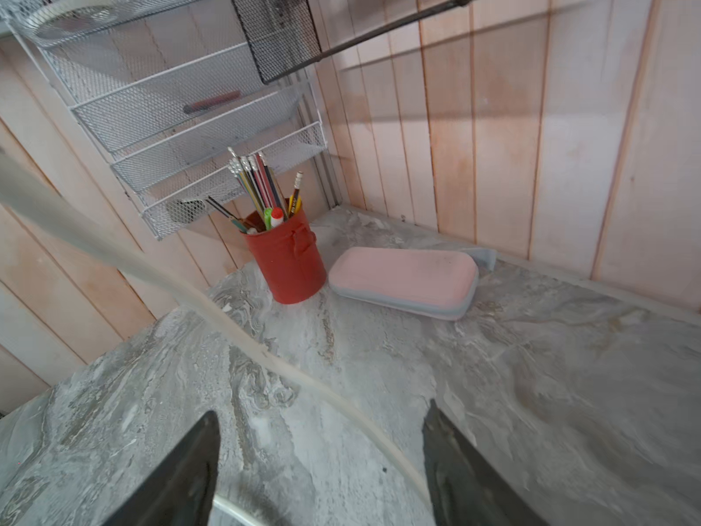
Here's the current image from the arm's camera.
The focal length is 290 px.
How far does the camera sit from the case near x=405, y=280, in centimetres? 34.0 centimetres.
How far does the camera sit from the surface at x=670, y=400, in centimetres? 22.4 centimetres.
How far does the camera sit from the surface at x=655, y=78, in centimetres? 24.3 centimetres.
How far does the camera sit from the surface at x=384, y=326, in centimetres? 34.5 centimetres.
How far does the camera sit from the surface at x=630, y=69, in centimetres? 24.9 centimetres.
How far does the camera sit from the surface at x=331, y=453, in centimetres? 25.1 centimetres.
